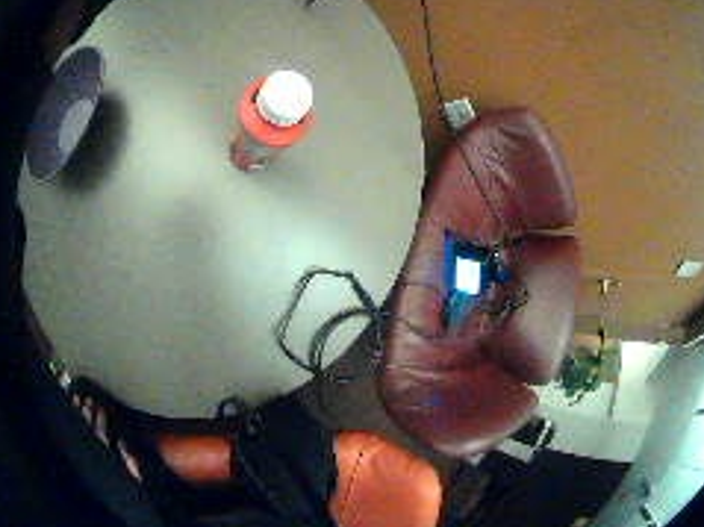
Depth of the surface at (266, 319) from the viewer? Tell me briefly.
In camera coordinates, the surface at (266, 319) has a depth of 34 centimeters.
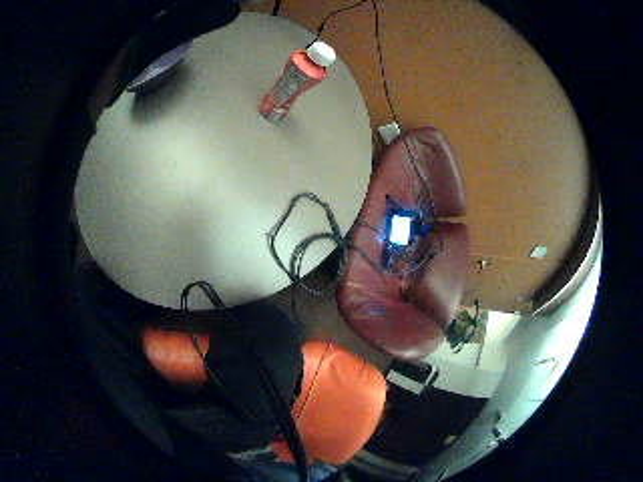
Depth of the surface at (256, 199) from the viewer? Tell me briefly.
In camera coordinates, the surface at (256, 199) has a depth of 27 centimeters.
